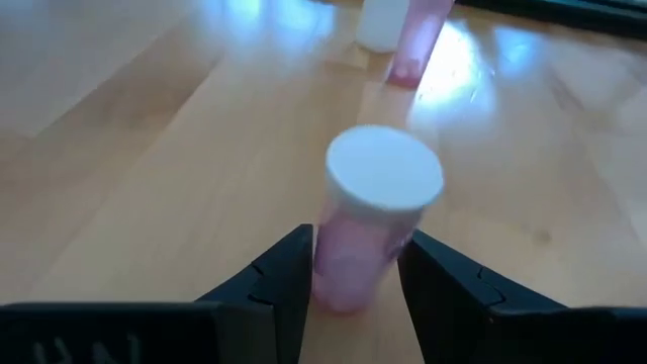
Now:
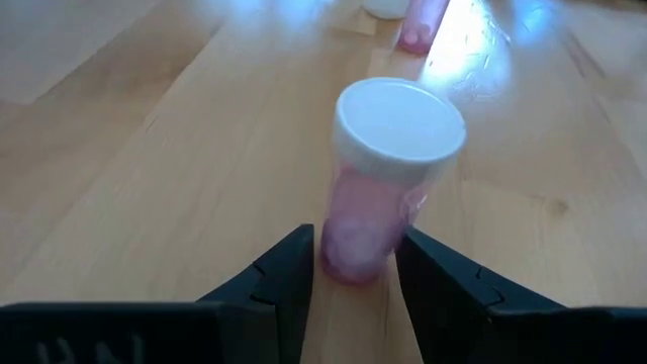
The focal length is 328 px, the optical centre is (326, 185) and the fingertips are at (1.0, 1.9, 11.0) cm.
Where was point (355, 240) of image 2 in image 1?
[345, 271]
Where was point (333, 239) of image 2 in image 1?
[324, 269]
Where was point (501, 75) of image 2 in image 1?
[487, 107]
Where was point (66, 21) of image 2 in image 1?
[70, 55]
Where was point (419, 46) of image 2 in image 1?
[409, 79]
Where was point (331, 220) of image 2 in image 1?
[322, 251]
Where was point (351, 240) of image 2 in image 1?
[342, 271]
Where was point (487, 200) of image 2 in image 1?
[473, 229]
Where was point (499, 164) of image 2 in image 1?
[484, 194]
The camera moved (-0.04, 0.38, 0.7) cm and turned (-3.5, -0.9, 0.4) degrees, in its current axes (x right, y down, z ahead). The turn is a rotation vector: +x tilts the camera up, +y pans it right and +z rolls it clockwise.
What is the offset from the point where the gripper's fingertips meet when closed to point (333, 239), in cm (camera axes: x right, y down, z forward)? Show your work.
Match in image 1: (324, 269)
Lens distortion: small
Corrected for the turn = (324, 269) rotated by (3.5, 0.9, -0.4) degrees = (330, 248)
Disparity in y = 248 - 239 = 9 px, too small to triangulate
Estimated depth ~ 9.7 cm
Right of the camera = (x - centre x) * depth / focal length = (333 - 326) * 9.7 / 328 = 0.2 cm
Down from the camera = (y - centre y) * depth / focal length = (239 - 185) * 9.7 / 328 = 1.6 cm
Offset = (right, down, depth) - fingertips = (0.2, 1.6, 9.7) - (1.0, 1.9, 11.0) = (-0.8, -0.3, -1.3) cm
Would the fingertips close on that exact spot? yes
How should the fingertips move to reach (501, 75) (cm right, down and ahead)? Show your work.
Match in image 1: (487, 107)
Lens distortion: small
Corrected for the turn = (487, 107) rotated by (3.5, 0.9, -0.4) degrees = (496, 84)
Disparity in y = 84 - 75 = 9 px, too small to triangulate
Estimated depth ~ 20.4 cm
Right of the camera ~ 11.1 cm
Down from the camera ~ -6.9 cm
Offset = (right, down, depth) - fingertips = (11.1, -6.9, 20.4) - (1.0, 1.9, 11.0) = (10.1, -8.8, 9.4) cm
Would the fingertips close on that exact spot? no
